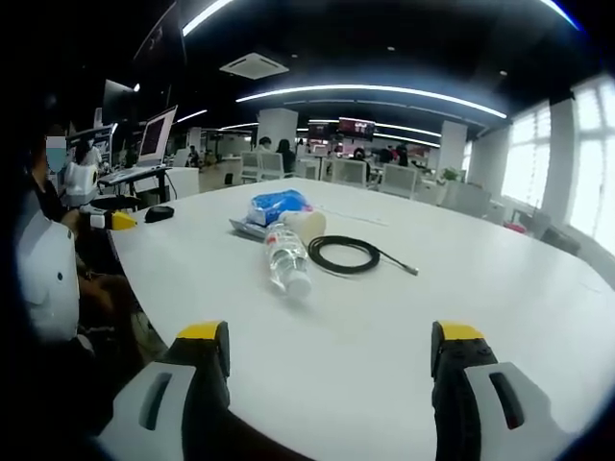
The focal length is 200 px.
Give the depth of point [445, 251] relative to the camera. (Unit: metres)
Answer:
0.462
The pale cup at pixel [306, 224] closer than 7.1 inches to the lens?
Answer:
no
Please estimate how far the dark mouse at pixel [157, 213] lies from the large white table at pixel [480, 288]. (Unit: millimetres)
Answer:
819
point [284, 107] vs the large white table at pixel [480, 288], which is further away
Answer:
point [284, 107]
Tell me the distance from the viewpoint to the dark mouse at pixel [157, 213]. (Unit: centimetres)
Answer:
43.4
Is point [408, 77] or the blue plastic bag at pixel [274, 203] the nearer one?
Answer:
blue plastic bag at pixel [274, 203]
